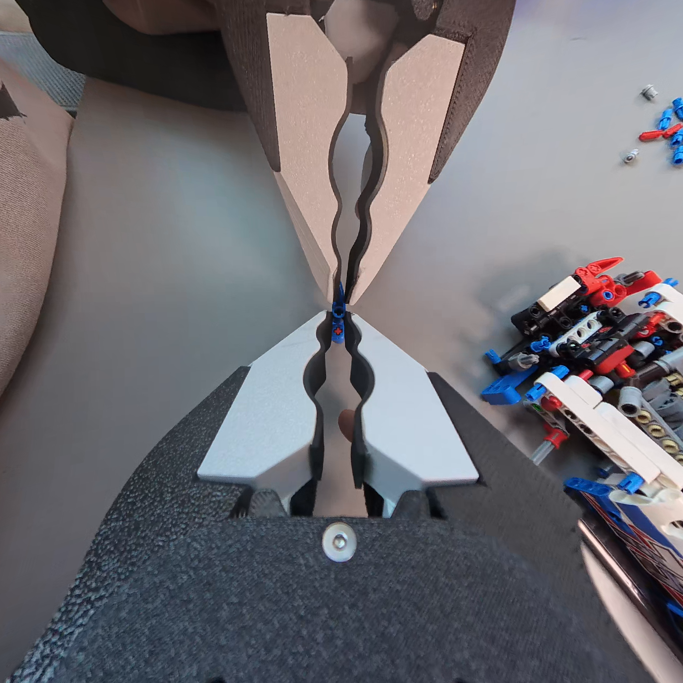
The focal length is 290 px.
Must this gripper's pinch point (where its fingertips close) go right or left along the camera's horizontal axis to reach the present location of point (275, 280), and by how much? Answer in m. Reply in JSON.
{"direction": "left", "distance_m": 0.040}

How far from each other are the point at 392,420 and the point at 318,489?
0.10 metres

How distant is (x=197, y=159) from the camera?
191mm

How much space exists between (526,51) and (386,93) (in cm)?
23.4

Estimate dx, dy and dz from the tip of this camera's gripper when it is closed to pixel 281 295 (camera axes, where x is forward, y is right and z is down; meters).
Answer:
(0.021, -0.036, -0.014)

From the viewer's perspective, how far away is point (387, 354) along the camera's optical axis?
0.10m

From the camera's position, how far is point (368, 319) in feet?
0.57

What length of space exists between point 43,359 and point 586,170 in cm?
36.7

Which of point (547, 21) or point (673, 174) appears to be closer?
point (673, 174)

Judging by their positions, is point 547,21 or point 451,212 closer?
point 451,212

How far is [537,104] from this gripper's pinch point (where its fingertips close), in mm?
229

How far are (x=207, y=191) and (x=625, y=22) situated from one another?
369 mm

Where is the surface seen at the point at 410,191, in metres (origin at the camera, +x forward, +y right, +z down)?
(0.115, 0.028, -0.060)

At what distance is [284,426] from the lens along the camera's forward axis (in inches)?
2.97

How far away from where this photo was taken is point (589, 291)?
0.16m

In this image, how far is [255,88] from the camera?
93 millimetres

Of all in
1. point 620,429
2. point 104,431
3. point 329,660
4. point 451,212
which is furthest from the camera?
point 451,212

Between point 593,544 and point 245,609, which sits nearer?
point 245,609

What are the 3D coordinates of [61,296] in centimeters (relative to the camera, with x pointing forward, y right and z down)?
(16.6, -16.3, -2.6)

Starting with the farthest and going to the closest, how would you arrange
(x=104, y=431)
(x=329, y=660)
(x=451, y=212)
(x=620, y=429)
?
(x=451, y=212) > (x=104, y=431) > (x=620, y=429) > (x=329, y=660)

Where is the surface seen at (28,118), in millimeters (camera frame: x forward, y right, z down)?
(162, -177, -126)

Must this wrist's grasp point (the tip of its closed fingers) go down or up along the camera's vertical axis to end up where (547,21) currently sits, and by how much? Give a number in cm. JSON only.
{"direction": "up", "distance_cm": 24.7}

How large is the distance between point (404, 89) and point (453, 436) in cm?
11.2

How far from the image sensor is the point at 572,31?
234mm

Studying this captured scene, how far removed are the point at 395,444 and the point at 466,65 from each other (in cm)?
12.4

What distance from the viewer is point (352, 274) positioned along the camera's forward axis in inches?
5.33

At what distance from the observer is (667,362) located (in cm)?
13.9
